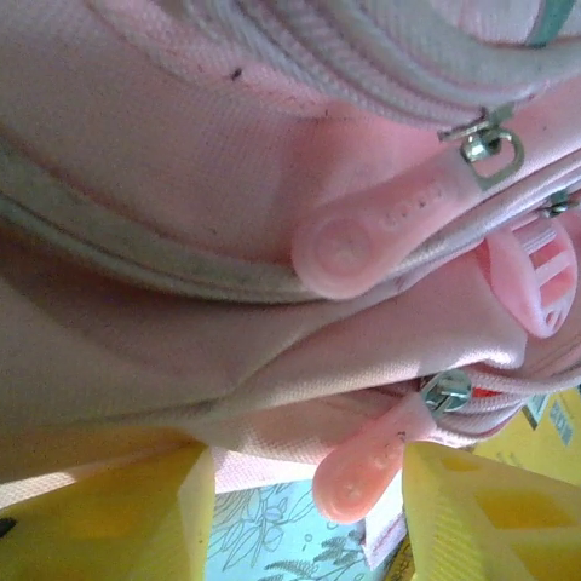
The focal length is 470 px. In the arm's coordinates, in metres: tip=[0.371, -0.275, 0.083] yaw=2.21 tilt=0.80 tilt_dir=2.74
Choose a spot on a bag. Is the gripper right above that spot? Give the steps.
Bag: pixel (233, 220)
Spot straight below the gripper: (303, 460)
Offset right in the picture ≈ -0.018 m
Offset up in the picture ≈ 0.047 m
Picture right, in the arm's axes = (cos(yaw), sin(yaw)) = (cos(2.21), sin(2.21)) = (-0.597, 0.803)
Picture up, in the arm's axes = (-sin(yaw), cos(yaw)) = (-0.803, -0.597)
Move = offset right · picture right + offset up · picture up = -0.018 · (-0.597, 0.803) + 0.047 · (-0.803, -0.597) = (-0.027, -0.043) m
Goal = tip + move = (0.371, -0.275) + (-0.027, -0.043) = (0.344, -0.318) m
Length of the move = √((-0.027)² + (-0.043)²) = 0.051 m
Lined up (within 0.02 m)? 0.051 ≥ 0.02, so no
